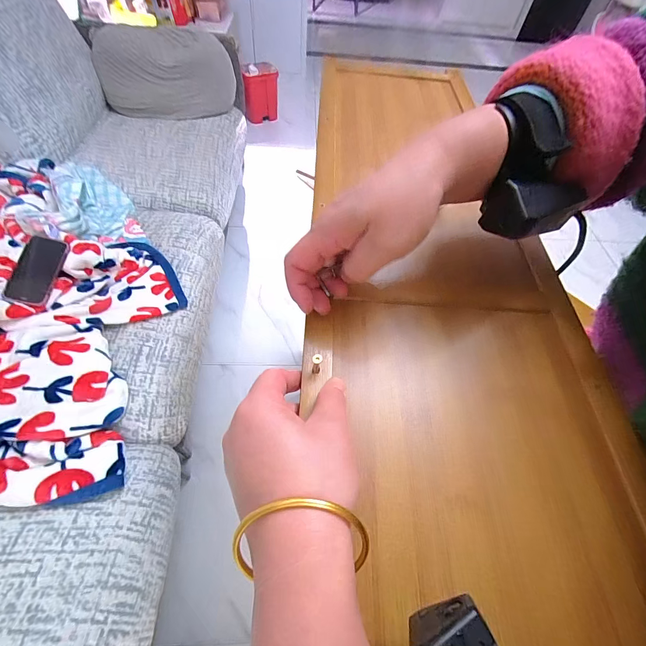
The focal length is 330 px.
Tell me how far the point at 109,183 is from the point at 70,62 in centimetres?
49.1

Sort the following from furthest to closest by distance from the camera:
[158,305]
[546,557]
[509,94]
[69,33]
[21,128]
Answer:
[69,33] → [21,128] → [158,305] → [509,94] → [546,557]

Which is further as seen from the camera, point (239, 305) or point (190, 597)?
point (239, 305)

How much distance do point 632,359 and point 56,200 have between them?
1.12m

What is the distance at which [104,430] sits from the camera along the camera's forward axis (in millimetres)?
671

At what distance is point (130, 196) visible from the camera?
1.11 metres

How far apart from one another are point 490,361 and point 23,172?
1.23m

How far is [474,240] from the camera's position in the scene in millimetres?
327

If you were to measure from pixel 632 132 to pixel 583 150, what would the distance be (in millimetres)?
37

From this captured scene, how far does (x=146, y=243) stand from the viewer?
94.2cm

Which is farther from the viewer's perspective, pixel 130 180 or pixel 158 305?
pixel 130 180

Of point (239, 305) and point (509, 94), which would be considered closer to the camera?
point (509, 94)

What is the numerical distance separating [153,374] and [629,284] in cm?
82.1

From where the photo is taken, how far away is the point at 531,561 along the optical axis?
0.19 meters

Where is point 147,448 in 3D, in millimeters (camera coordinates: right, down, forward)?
(-372, 267, 699)

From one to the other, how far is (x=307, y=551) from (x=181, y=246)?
1006 mm

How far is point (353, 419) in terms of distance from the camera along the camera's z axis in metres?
0.22

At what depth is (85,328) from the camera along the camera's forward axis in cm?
75.5

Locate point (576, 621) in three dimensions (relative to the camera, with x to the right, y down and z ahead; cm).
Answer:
(13.2, 15.6, 17.2)

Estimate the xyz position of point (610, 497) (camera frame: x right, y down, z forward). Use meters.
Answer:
(0.180, 0.110, 0.207)

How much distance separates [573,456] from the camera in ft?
0.71

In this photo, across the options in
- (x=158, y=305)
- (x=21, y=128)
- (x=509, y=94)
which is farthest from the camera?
(x=21, y=128)

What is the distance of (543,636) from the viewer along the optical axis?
0.17m
